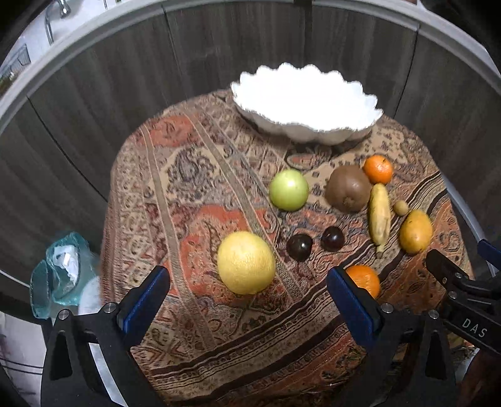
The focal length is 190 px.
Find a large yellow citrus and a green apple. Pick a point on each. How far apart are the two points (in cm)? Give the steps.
Large yellow citrus: at (246, 262), depth ~ 15.8 cm
Green apple: at (289, 189), depth ~ 21.0 cm
Gap in the image plane ~ 8.2 cm
Depth gap = 21.0 - 15.8 = 5.2 cm
Straight-line distance = sqrt(gap in the image plane**2 + depth gap**2) = sqrt(8.2**2 + 5.2**2) = 9.7 cm
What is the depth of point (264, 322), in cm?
16.8
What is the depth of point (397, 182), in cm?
24.4
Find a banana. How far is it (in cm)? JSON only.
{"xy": [379, 217], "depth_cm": 19.4}
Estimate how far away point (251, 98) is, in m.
0.335
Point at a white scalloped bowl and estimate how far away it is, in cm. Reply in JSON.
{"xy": [305, 102], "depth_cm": 36.2}
